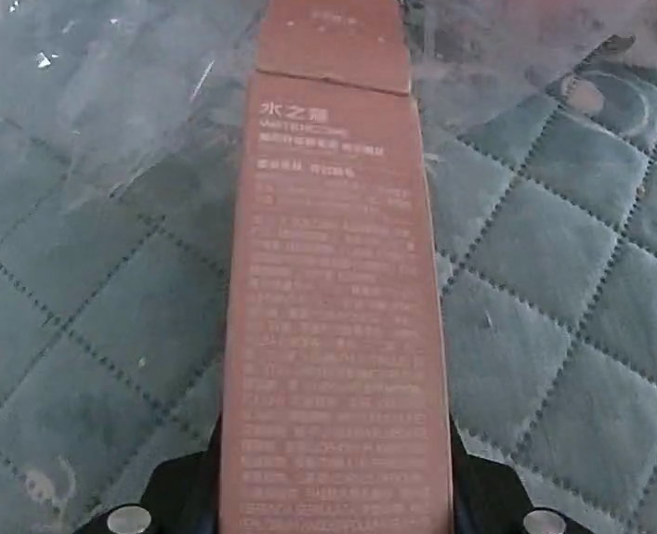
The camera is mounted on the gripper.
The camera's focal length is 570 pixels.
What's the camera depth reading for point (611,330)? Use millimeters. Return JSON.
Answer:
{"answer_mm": 142}
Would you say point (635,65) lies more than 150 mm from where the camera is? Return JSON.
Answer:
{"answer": true}
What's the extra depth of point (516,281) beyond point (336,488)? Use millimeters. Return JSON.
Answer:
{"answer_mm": 65}
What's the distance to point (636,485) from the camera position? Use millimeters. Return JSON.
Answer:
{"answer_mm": 123}
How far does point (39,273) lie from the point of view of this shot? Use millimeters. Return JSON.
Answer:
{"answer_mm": 148}
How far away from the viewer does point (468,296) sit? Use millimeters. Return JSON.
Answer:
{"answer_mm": 147}
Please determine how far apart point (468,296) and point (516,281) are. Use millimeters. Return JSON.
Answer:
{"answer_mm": 15}
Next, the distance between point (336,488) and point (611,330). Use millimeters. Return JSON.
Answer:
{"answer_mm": 98}
